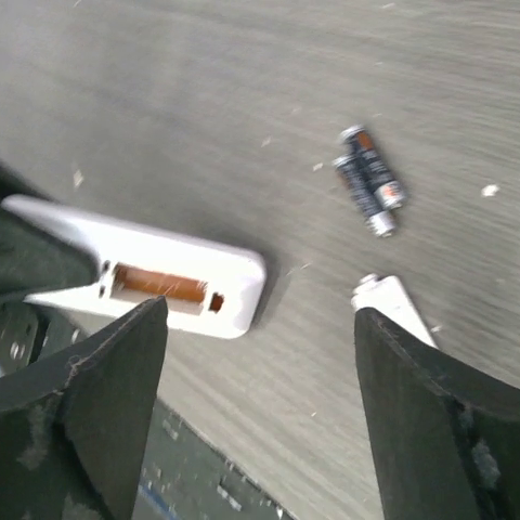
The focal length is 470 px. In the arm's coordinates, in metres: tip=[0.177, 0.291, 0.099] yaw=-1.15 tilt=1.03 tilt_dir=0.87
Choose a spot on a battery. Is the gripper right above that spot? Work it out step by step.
Battery: at (378, 219)
Going straight down, the gripper lands at: (368, 298)
Offset right in the picture ≈ 0.006 m
Offset up in the picture ≈ 0.037 m
Picture right, in the arm's axes = (cos(yaw), sin(yaw)) = (cos(-1.15), sin(-1.15)) = (0.408, -0.913)
Picture up, in the arm's axes = (-sin(yaw), cos(yaw)) = (0.913, 0.408)
Move = offset right × picture right + offset up × picture up = 0.006 × (0.408, -0.913) + 0.037 × (0.913, 0.408) = (0.036, 0.010) m
Target = tip + move = (0.177, 0.291) + (0.036, 0.010) = (0.213, 0.301) m
Length of the move = √(0.036² + 0.010²) = 0.037 m
Lined up (within 0.02 m)? 0.037 ≥ 0.02, so no
